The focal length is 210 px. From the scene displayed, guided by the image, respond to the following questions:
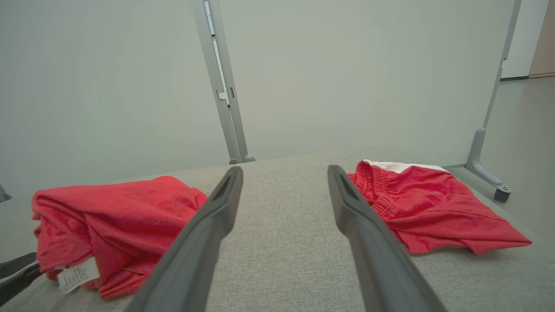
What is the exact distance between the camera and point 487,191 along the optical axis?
820mm

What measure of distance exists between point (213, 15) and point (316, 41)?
1.079 ft

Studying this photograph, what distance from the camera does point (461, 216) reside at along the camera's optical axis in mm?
229

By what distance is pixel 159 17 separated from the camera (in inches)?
24.69

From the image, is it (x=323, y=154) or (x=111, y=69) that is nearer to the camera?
(x=323, y=154)

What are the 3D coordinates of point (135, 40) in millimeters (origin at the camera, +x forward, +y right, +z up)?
(648, -438, 359)

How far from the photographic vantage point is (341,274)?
0.224 metres

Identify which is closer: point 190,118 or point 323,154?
point 323,154

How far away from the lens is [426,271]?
0.708 ft

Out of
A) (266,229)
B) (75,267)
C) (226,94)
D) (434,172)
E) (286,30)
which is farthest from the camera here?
(226,94)

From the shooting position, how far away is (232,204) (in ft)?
0.287

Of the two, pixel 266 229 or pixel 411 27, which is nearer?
pixel 266 229

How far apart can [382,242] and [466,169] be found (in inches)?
47.91

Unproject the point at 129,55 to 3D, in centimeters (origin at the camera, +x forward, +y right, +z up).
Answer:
(66.3, -46.7, 32.0)

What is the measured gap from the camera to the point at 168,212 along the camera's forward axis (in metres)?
0.251

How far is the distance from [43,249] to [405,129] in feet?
3.199

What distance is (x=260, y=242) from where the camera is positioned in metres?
0.269

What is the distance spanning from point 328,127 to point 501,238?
2.055 feet

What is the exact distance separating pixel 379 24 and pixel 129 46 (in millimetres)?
797

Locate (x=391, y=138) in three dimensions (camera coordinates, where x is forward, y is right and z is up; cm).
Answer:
(83.4, 45.8, 6.6)

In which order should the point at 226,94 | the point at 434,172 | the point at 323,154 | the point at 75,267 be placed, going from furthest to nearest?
the point at 226,94, the point at 323,154, the point at 434,172, the point at 75,267

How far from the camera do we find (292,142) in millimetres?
824

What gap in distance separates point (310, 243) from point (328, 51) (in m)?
0.641
